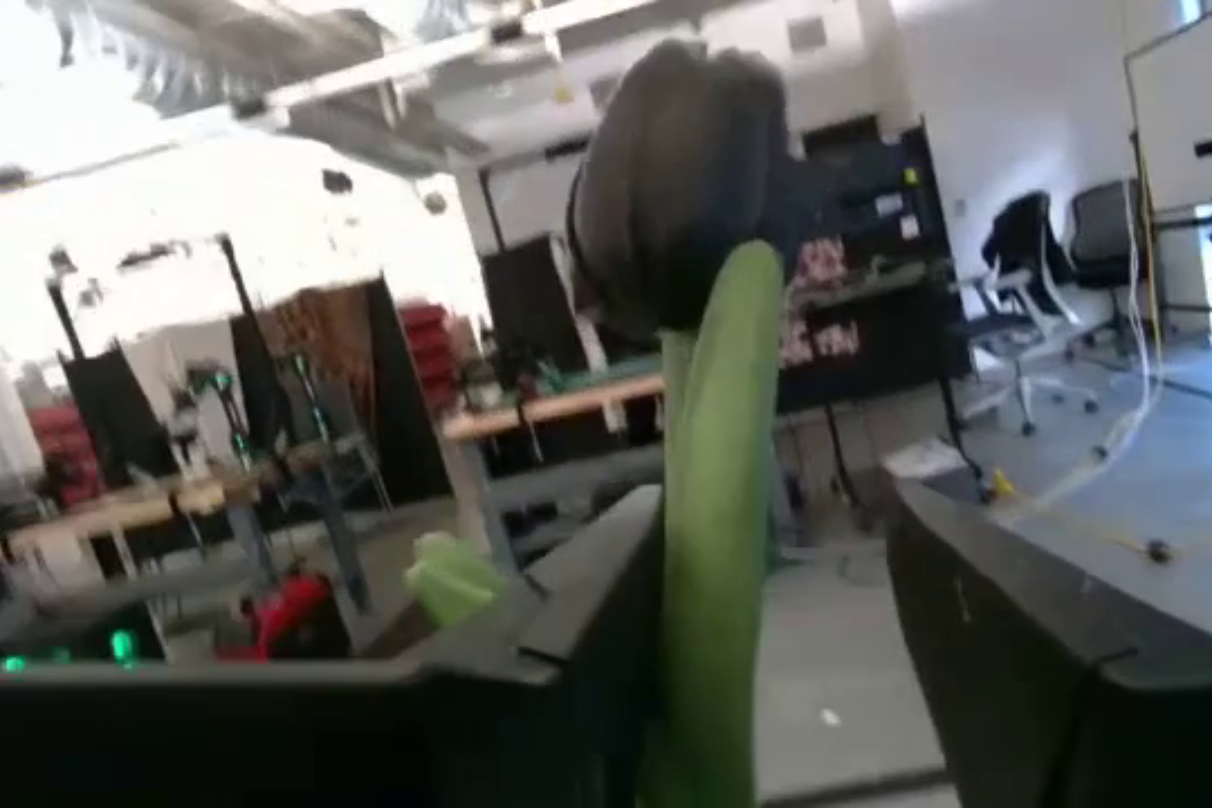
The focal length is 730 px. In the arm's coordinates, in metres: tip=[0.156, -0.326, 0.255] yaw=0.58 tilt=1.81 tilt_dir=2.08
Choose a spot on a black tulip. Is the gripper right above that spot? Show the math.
Black tulip: at (672, 191)
Spot straight below the gripper: (775, 522)
Offset right in the image ~ -0.002 m
Offset up in the image ~ 0.000 m
Image right, in the arm's axes = (cos(yaw), sin(yaw)) = (cos(0.58), sin(0.58)) = (0.836, 0.548)
Image up, in the arm's axes = (-sin(yaw), cos(yaw)) = (-0.548, 0.836)
Move = offset right * image right + offset up * image up = -0.002 * (0.836, 0.548) + 0.000 * (-0.548, 0.836) = (-0.002, -0.001) m
New position = tip + move = (0.156, -0.326) + (-0.002, -0.001) = (0.154, -0.327) m
Distance to move = sqrt((-0.002)**2 + (-0.001)**2) = 0.002 m
Lined up (within 0.02 m)? 0.002 < 0.02, so yes
